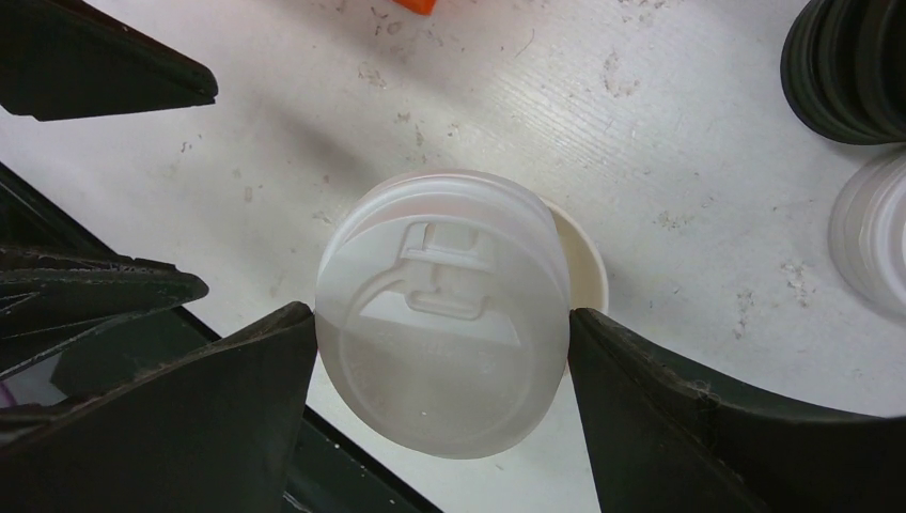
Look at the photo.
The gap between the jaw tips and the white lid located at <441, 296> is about 2cm.
